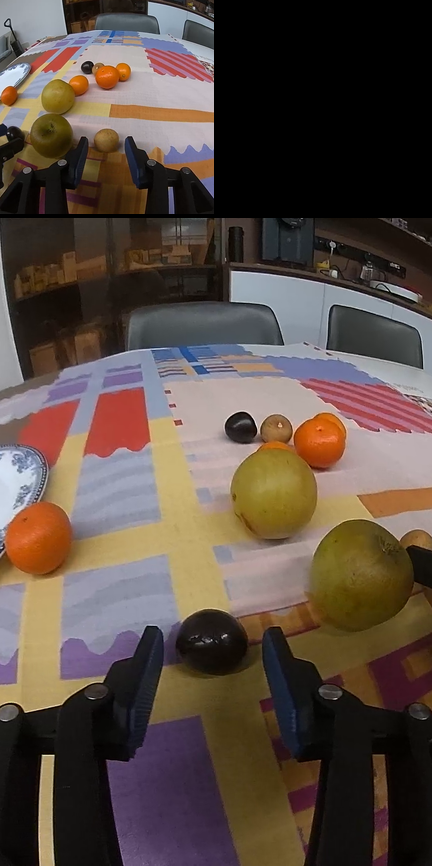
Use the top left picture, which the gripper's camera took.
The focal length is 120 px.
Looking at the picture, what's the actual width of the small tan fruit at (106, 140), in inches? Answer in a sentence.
A grasp on the small tan fruit at (106, 140) requires a jaw opening of about 1.1 inches.
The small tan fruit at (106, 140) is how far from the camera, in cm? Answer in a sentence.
The small tan fruit at (106, 140) sits 12.1 centimeters from the camera.
